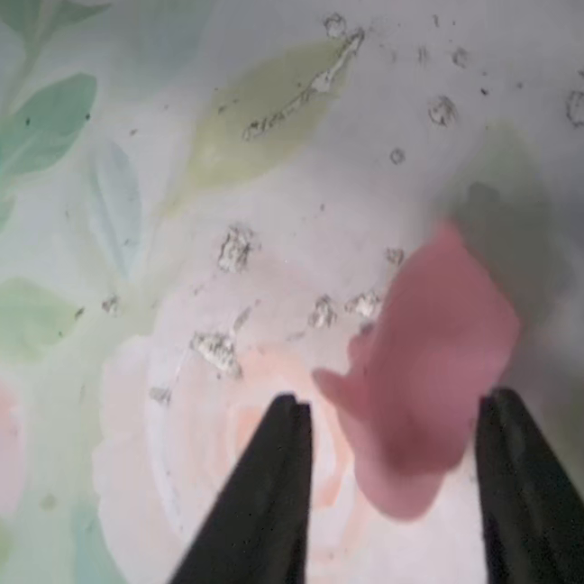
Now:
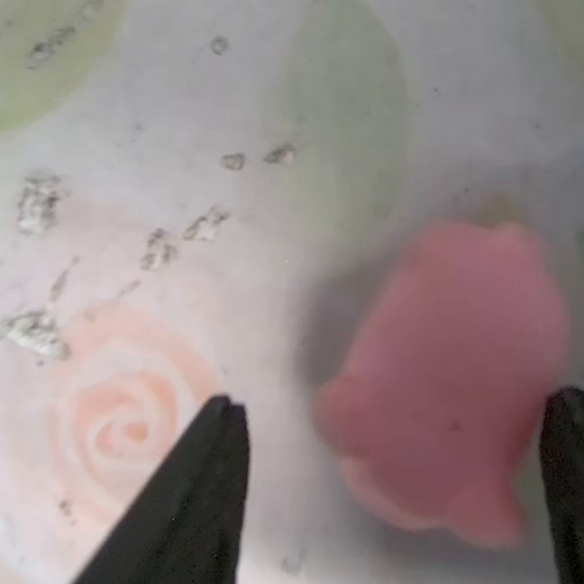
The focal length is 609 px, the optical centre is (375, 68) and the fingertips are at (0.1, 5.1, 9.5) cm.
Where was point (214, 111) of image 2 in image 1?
[385, 210]
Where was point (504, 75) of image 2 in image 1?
out of view
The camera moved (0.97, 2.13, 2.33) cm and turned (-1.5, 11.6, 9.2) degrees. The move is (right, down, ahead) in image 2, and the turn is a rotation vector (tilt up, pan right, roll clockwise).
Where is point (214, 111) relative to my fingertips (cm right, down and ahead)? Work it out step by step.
Match in image 1: (385, 210)
Lens distortion: small, but non-square pixels can throw off triangulation
Estimated depth ≈ 12.0 cm
Right of the camera = (x − centre x) × depth / focal length = (214 − 375) × 12.0 / 609 = -3.2 cm
Down from the camera = (y − centre y) × depth / focal length = (111 − 68) × 12.0 / 609 = 0.8 cm
Offset = (right, down, depth) − fingertips = (-3.2, 0.8, 12.0) − (0.1, 5.1, 9.5) = (-3.3, -4.3, 2.5) cm
If I closed now, would that point be between the fingertips? no
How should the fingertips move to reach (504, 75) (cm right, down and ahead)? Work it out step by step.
Match in image 1: out of view, so can't triangulate
Estimated depth ≈ 11.1 cm
Right of the camera = (x − centre x) × depth / focal length = (504 − 375) × 11.1 / 609 = 2.4 cm
Down from the camera = (y − centre y) × depth / focal length = (75 − 68) × 11.1 / 609 = 0.1 cm
Offset = (right, down, depth) − fingertips = (2.4, 0.1, 11.1) − (0.1, 5.1, 9.5) = (2.3, -5.0, 1.6) cm
If I closed now, would that point be between the fingertips? no
